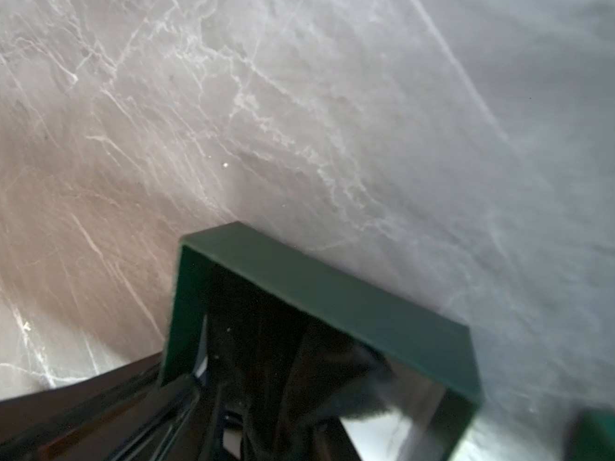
Point (14, 402) or point (185, 358): which one is nearer the camera?
A) point (185, 358)
B) point (14, 402)
B)
So how far away from us is point (531, 299) in this picture?
A) 10 centimeters
B) 4 centimeters
C) 6 centimeters
D) 3 centimeters
A)
Estimate how far from the lens point (123, 392) is.
A) 17 centimeters
B) 6 centimeters
C) 28 centimeters
D) 10 centimeters
D)
How far away does point (278, 160) sit from the point where this was shot?
A) 19 centimeters
B) 32 centimeters
C) 11 centimeters
C)
How far away does point (108, 335) sit from the point where this was shot?
A) 16 centimeters
B) 6 centimeters
C) 3 centimeters
D) 9 centimeters
A)
Give an estimate of the distance between point (23, 372) and point (185, 358).
A) 12 centimeters
B) 18 centimeters
B)
I want to know how far point (23, 372) is from the camera.
A) 9 centimeters
B) 13 centimeters
C) 19 centimeters
C)
Distance, point (14, 402) to point (278, 160)?
A) 1 centimeter
B) 11 centimeters
C) 5 centimeters
D) 3 centimeters
B)
